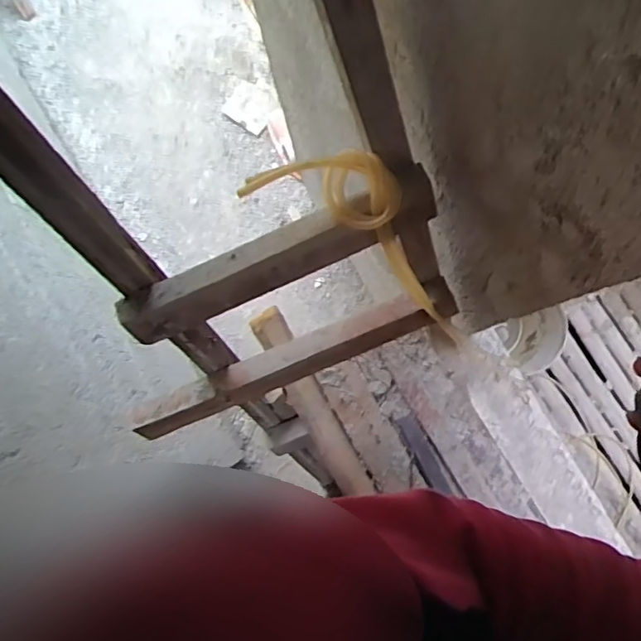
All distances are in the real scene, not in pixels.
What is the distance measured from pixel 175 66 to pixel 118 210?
2.519ft

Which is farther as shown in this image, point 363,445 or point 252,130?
point 252,130

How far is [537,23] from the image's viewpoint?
350mm

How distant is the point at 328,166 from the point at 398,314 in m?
0.283

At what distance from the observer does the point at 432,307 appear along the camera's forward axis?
0.761 m

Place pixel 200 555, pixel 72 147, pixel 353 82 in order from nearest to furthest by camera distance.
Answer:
pixel 353 82, pixel 200 555, pixel 72 147

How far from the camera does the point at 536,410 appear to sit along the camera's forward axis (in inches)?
55.06

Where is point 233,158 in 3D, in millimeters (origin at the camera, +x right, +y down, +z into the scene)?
(-348, -652, 2261)

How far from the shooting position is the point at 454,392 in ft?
3.031

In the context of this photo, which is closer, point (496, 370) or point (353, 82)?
point (353, 82)

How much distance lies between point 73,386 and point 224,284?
2.247 ft

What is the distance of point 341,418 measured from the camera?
91.8cm

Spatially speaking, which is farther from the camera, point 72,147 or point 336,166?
point 72,147

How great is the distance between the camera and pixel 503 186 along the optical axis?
0.521m

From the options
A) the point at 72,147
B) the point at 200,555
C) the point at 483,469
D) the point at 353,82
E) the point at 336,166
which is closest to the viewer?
the point at 353,82

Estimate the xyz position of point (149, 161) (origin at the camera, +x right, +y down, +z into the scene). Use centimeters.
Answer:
(-67.3, -62.4, 221.0)

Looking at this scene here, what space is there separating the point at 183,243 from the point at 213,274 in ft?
5.347

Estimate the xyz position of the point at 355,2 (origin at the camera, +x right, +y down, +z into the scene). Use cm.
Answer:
(2.8, -25.2, 44.5)

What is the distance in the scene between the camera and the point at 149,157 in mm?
2196

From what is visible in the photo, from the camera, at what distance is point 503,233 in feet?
1.931

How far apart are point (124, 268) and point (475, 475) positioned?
0.635 metres

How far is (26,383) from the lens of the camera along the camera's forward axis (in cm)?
97.6

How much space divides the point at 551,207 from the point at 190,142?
2.034 metres
